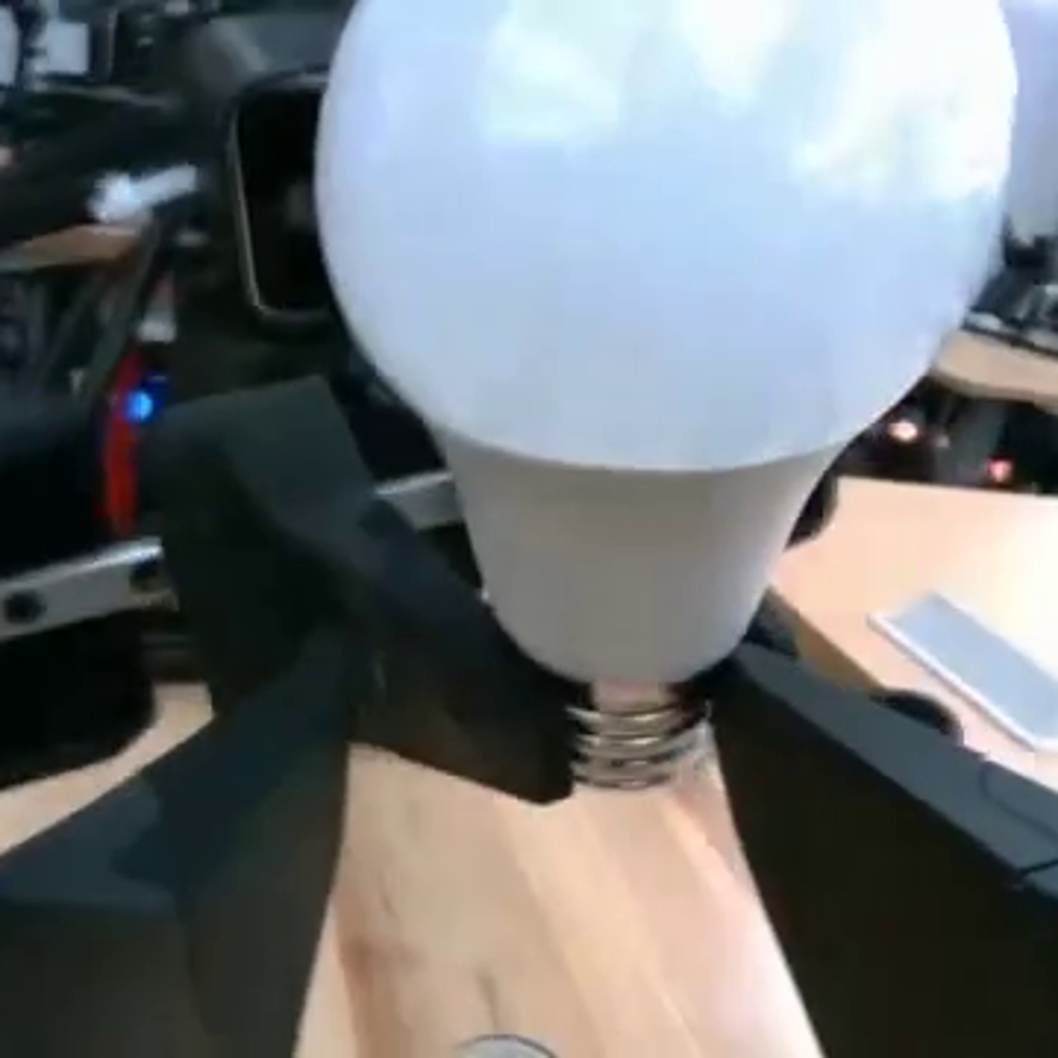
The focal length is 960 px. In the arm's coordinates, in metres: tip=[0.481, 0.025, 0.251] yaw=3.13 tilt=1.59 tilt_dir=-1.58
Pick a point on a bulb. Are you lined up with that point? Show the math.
Bulb: pixel (659, 327)
Going straight down, the gripper lands at: (558, 684)
Gap right in the picture ≈ -0.004 m
Gap up in the picture ≈ -0.025 m (measured parallel to the ground, though from here the point appears above the landing spot)
Picture right, in the arm's axes = (cos(yaw), sin(yaw)) = (cos(3.13), sin(3.13)) = (-1.000, 0.012)
Picture up, in the arm's axes = (-sin(yaw), cos(yaw)) = (-0.012, -1.000)
Move = gap right * picture right + gap up * picture up = -0.004 * (-1.000, 0.012) + (-0.025) * (-0.012, -1.000) = (0.004, 0.025) m
Goal = tip + move = (0.481, 0.025) + (0.004, 0.025) = (0.485, 0.050) m
Length of the move = sqrt(0.004^2 + 0.025^2) = 0.025 m
Lined up (within 0.02 m)? 0.025 >= 0.02, so no
